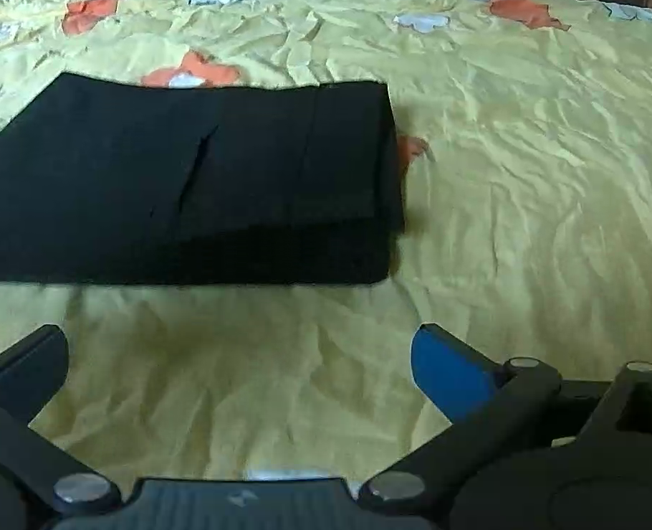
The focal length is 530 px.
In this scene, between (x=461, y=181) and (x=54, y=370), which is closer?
(x=54, y=370)

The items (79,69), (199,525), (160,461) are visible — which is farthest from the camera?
(79,69)

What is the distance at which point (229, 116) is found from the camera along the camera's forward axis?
12.69 inches

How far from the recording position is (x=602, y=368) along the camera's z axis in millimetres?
220

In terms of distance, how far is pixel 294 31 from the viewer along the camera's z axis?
519 millimetres

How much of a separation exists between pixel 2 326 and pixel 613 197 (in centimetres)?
36.2

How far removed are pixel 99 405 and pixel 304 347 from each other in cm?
9.1

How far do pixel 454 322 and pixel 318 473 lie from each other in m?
0.096

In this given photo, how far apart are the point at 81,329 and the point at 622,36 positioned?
63.3 cm

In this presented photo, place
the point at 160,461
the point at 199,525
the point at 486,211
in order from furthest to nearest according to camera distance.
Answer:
the point at 486,211 > the point at 160,461 > the point at 199,525

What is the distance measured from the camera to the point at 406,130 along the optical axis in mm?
371

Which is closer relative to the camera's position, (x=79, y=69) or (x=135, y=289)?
(x=135, y=289)

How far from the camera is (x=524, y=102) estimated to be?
40.5 centimetres

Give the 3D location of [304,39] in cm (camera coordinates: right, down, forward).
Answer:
(-1.8, -22.3, 50.2)

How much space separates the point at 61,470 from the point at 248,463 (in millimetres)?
141

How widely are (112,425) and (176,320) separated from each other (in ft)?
0.201

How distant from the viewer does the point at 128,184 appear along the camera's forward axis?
275 mm

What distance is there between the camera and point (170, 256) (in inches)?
9.69

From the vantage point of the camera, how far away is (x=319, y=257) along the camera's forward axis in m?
0.256

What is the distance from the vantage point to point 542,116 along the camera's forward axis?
1.272 ft

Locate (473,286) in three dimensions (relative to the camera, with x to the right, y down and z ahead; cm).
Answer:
(7.4, 1.2, 26.1)

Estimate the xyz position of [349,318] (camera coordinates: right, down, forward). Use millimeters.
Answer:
(11, 25, 246)

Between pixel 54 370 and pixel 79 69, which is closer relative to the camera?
pixel 54 370
